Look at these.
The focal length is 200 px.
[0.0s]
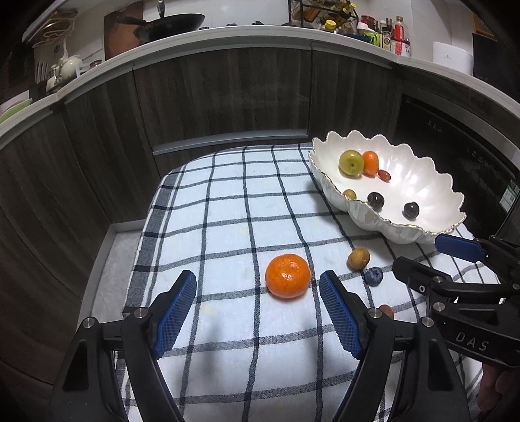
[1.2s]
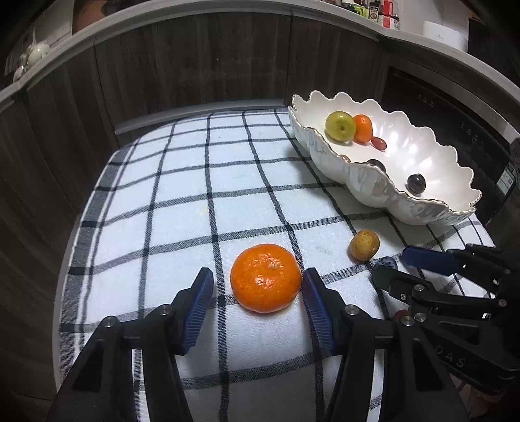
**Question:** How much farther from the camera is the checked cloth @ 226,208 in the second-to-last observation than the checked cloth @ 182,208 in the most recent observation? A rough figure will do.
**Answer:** 4 inches

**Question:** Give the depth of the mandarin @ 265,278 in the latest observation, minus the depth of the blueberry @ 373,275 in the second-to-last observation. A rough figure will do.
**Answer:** -3 inches

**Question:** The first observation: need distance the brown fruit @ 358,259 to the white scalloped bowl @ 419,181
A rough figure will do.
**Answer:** 10 inches

